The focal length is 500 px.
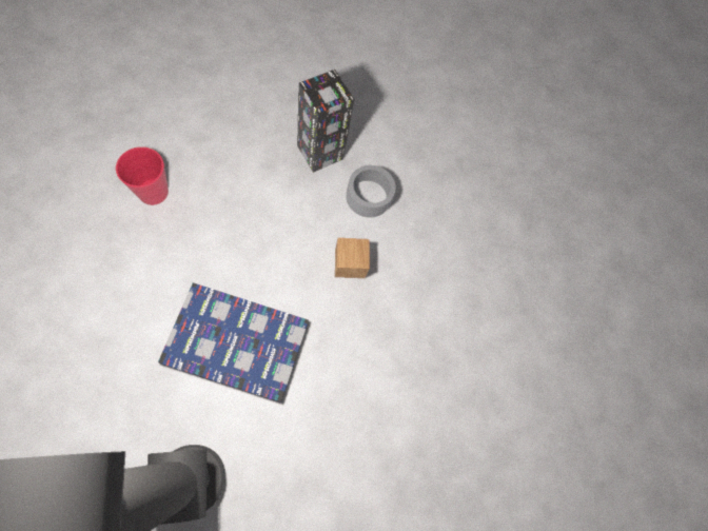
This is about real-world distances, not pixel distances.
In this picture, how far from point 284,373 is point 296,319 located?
0.326 ft

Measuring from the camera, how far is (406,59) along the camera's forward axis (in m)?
1.195

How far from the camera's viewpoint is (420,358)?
95.6 cm

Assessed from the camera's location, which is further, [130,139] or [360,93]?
[360,93]

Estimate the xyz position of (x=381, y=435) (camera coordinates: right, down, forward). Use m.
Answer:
(0.049, 0.305, 0.900)

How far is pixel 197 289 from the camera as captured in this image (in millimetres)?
921

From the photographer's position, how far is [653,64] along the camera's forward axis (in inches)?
50.49

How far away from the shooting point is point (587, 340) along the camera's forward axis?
39.71 inches

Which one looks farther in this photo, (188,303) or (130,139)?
(130,139)

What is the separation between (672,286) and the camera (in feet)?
3.523

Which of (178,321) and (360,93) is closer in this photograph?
(178,321)

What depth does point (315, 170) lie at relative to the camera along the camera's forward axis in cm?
105.6

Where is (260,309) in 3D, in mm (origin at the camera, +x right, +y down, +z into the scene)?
(-172, 81, 923)

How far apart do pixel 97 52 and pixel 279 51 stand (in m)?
0.399

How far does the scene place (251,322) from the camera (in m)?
0.913

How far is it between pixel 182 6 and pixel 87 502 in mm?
1182

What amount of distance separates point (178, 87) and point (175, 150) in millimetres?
157
